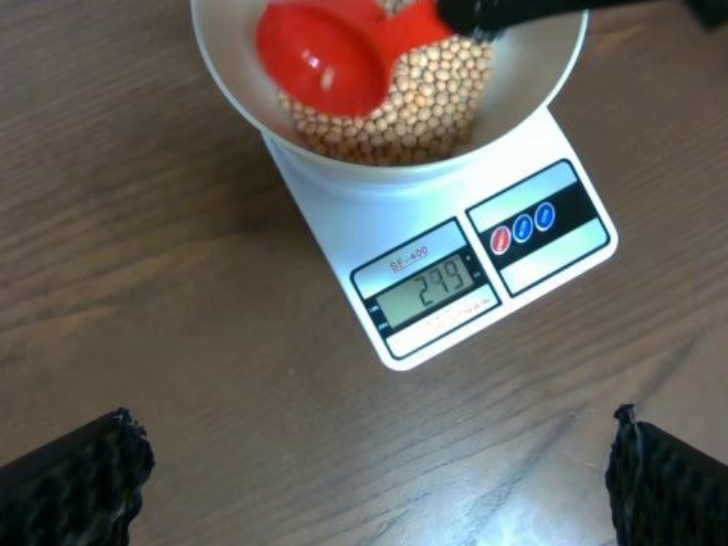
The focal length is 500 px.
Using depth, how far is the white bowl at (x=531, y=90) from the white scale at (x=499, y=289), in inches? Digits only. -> 4.1
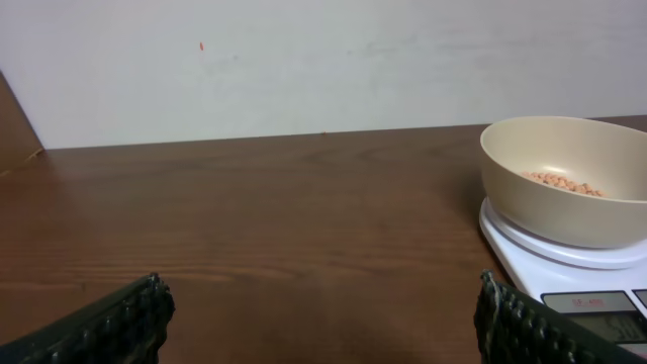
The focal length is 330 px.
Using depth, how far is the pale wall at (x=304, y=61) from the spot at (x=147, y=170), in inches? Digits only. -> 12.4
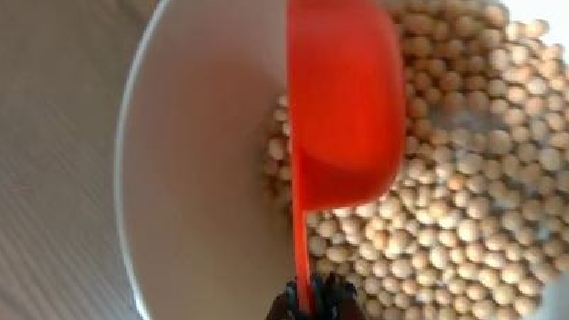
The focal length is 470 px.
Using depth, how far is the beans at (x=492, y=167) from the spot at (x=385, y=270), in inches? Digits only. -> 2.0
